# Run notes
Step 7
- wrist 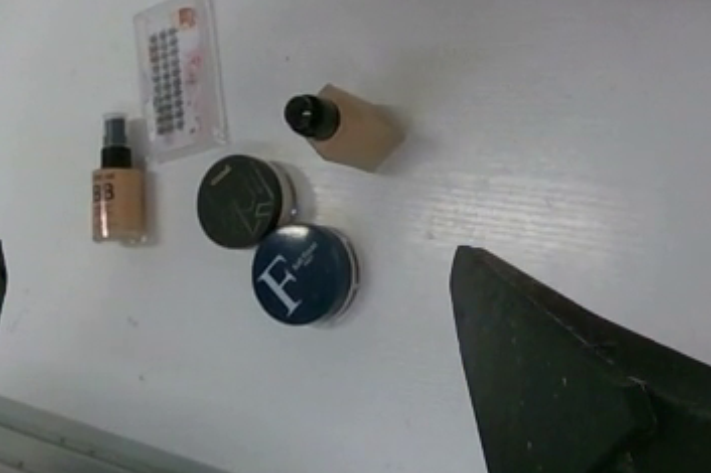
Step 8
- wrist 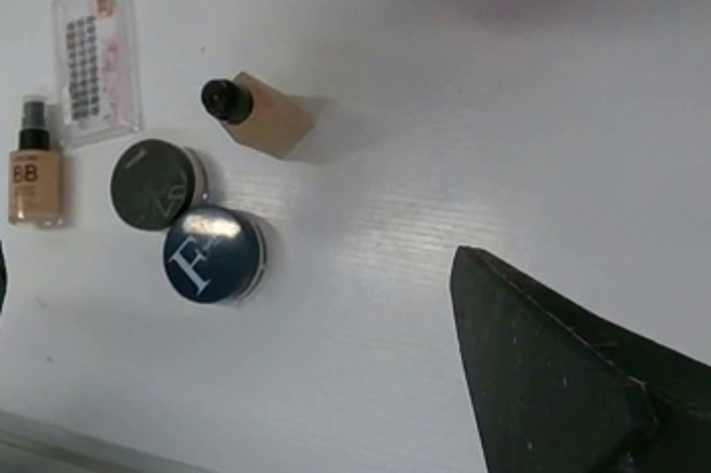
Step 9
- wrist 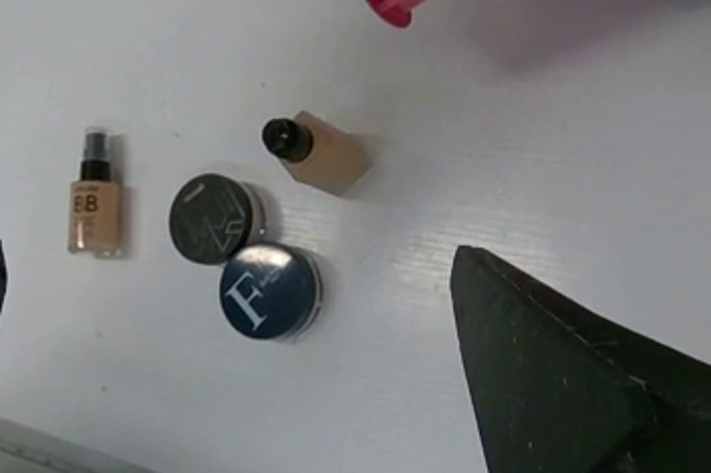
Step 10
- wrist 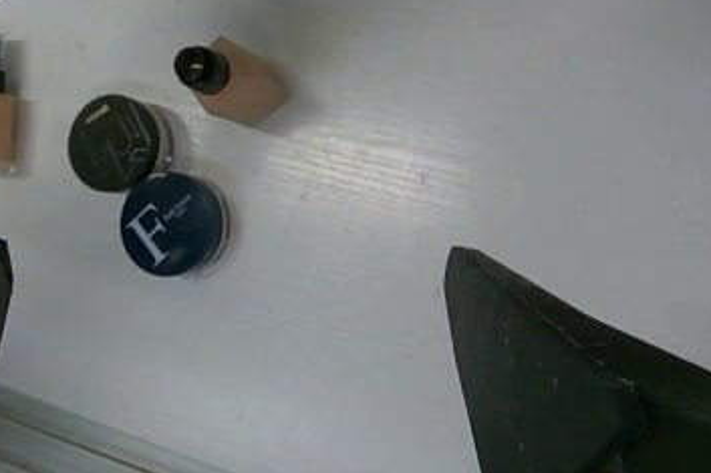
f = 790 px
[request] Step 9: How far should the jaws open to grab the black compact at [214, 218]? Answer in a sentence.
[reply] To grasp the black compact at [214, 218], the gripper must open about 2.5 inches.
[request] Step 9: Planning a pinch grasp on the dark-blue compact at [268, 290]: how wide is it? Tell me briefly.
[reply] Width-wise, the dark-blue compact at [268, 290] comes in at 2.6 inches.
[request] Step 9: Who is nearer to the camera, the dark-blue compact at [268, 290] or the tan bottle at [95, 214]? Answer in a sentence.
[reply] In the comparison between the dark-blue compact at [268, 290] and the tan bottle at [95, 214], the closer to the camera is the dark-blue compact.
